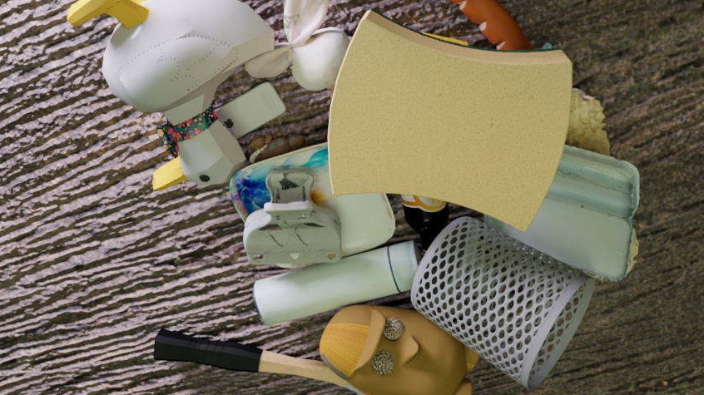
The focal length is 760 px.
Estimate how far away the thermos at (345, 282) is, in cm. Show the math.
Edge pixels: (255, 304), (418, 261)
Physical size across the view ~ 22.9 cm
Apparent size = sqrt((418 - 255)**2 + (304 - 261)**2) = 169 px
Depth = focal length * physical size / apparent size = 760 * 22.9 / 169 = 103.0 cm
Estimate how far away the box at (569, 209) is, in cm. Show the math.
Edge pixels: (486, 216), (617, 281)
Physical size across the view ~ 18.2 cm
Apparent size = sqrt((617 - 486)**2 + (281 - 216)**2) = 146 px
Depth = focal length * physical size / apparent size = 760 * 18.2 / 146 = 94.7 cm
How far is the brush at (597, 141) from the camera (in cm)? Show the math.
Edge pixels: (579, 88), (628, 274)
Physical size across the view ~ 25.0 cm
Apparent size = sqrt((628 - 579)**2 + (274 - 88)**2) = 192 px
Depth = focal length * physical size / apparent size = 760 * 25.0 / 192 = 99.0 cm
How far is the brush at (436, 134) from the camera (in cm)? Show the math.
Edge pixels: (332, 96), (565, 145)
Physical size across the view ~ 26.0 cm
Apparent size = sqrt((565 - 332)**2 + (145 - 96)**2) = 238 px
Depth = focal length * physical size / apparent size = 760 * 26.0 / 238 = 83.0 cm
